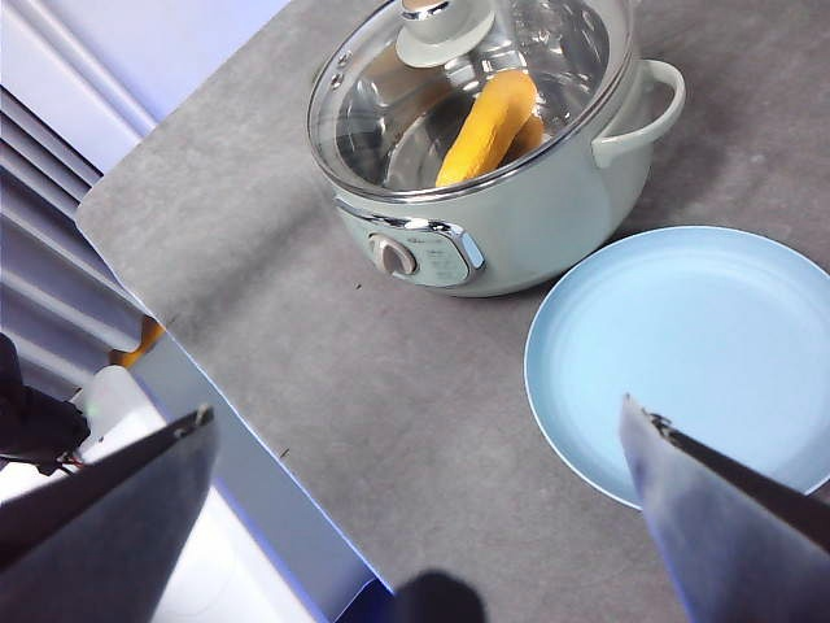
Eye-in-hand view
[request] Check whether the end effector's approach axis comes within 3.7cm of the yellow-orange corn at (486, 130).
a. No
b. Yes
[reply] a
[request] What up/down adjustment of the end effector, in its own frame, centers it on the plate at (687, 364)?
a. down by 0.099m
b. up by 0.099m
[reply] a
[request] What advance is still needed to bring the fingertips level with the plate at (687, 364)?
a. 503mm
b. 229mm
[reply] b
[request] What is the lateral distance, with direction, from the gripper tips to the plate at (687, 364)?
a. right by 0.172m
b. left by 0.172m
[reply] a
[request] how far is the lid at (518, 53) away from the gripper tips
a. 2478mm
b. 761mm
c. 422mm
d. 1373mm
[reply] c
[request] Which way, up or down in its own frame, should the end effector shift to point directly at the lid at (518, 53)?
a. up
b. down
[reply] a
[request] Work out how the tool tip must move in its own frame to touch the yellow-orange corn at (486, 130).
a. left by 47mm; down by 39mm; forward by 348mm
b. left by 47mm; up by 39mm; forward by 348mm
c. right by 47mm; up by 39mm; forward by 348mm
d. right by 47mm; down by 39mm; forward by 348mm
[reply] c
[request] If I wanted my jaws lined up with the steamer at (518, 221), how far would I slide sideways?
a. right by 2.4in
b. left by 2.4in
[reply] a
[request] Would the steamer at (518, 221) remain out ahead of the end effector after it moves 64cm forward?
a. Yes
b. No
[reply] b
